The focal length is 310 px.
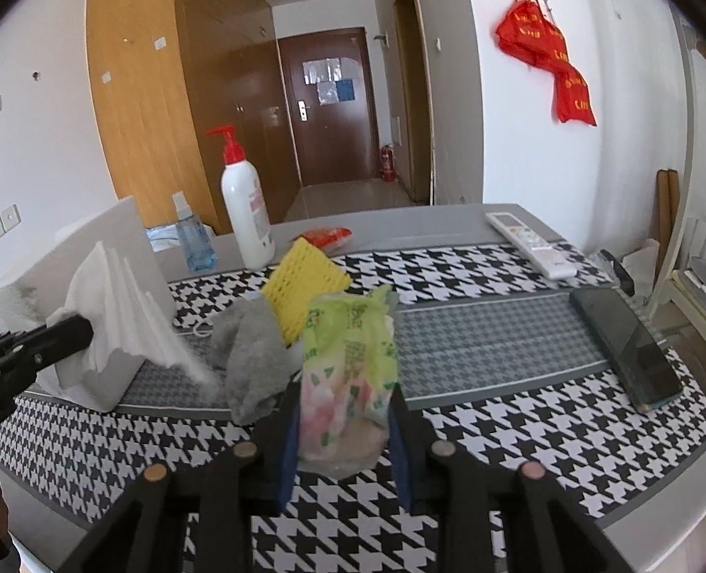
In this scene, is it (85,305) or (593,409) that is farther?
(593,409)

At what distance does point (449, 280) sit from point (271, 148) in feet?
8.649

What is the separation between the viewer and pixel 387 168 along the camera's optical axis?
3.500 meters

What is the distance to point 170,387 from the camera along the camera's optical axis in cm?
23.9

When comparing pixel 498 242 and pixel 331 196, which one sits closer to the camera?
pixel 498 242

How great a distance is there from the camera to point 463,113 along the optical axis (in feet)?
4.156

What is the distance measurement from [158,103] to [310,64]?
8.640 ft

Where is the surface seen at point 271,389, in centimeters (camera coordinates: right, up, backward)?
(-5.6, -7.0, -19.7)

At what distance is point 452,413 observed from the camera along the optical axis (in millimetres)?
195

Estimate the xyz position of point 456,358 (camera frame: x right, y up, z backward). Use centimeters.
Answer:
(8.6, -5.8, -23.8)

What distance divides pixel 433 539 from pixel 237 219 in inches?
15.17

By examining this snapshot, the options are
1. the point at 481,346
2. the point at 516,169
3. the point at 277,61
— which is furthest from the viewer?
the point at 277,61

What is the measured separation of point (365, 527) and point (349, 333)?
0.120m

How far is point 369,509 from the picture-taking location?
0.473ft

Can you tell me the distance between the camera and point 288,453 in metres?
0.079

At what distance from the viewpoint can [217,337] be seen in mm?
260

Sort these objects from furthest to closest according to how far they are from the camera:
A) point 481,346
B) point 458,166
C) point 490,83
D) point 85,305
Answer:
point 458,166, point 490,83, point 481,346, point 85,305

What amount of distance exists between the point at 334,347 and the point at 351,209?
110.91 inches

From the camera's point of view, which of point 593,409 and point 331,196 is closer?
point 593,409

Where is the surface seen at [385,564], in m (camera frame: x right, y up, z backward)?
(0.020, -0.149, -0.113)

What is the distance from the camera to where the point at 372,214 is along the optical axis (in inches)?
20.82

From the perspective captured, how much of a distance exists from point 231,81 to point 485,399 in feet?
7.048

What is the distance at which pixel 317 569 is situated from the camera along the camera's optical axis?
11.3 cm
